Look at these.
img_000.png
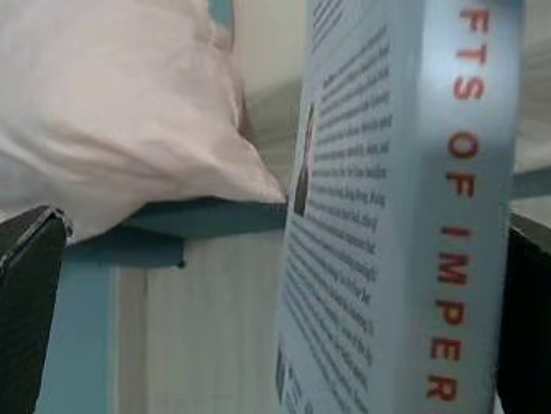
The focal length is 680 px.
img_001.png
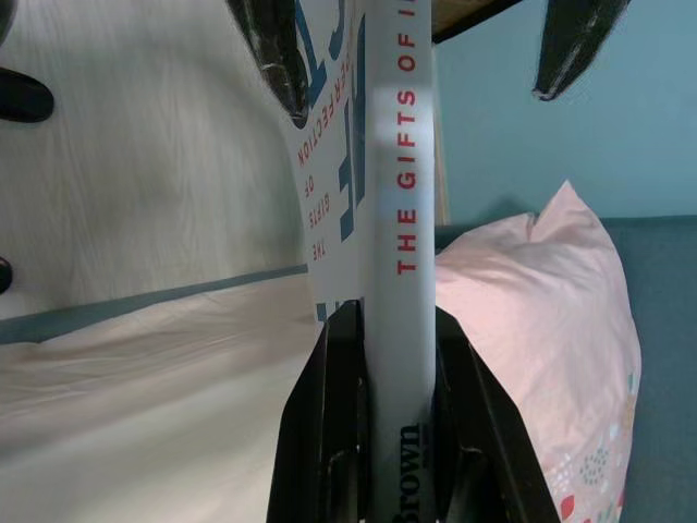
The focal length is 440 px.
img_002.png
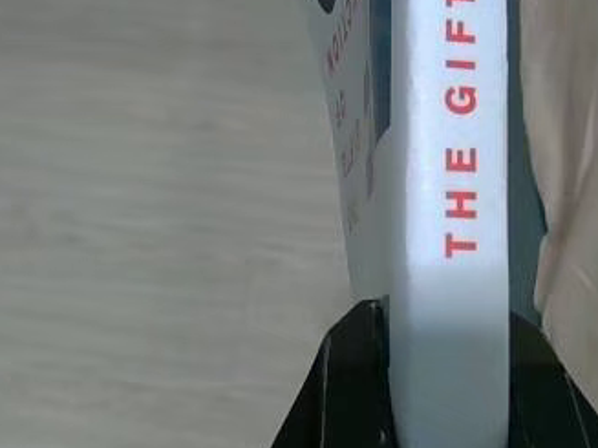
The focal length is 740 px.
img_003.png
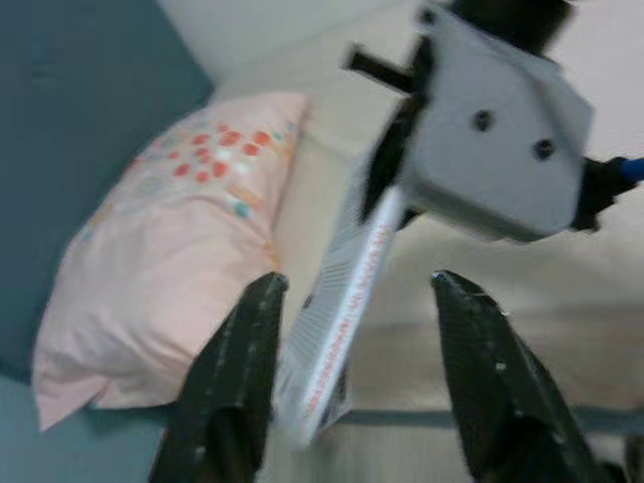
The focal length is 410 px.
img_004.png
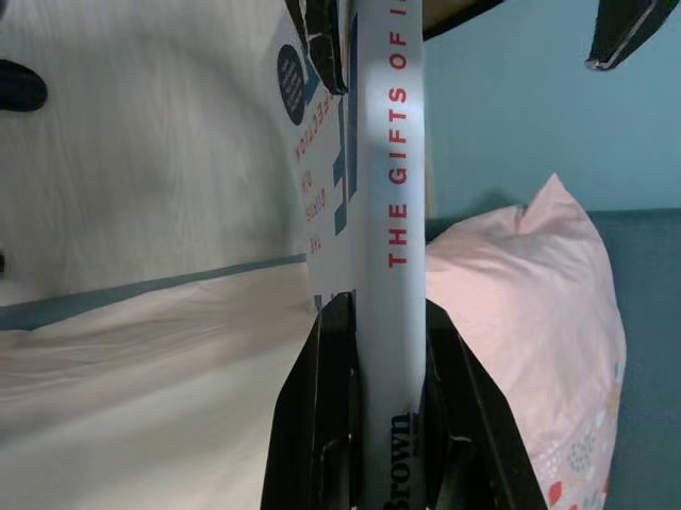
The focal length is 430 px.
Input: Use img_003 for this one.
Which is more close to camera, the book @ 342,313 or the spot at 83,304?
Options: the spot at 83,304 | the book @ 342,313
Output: the book @ 342,313
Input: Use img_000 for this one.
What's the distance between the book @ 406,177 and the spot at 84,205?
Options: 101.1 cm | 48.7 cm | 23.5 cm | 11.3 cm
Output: 48.7 cm
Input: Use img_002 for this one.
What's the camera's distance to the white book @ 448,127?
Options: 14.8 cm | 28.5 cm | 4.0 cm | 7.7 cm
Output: 7.7 cm
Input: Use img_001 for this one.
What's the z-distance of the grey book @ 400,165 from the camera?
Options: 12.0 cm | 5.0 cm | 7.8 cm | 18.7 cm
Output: 7.8 cm
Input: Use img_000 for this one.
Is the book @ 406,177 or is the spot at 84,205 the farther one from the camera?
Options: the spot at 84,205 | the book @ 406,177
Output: the spot at 84,205
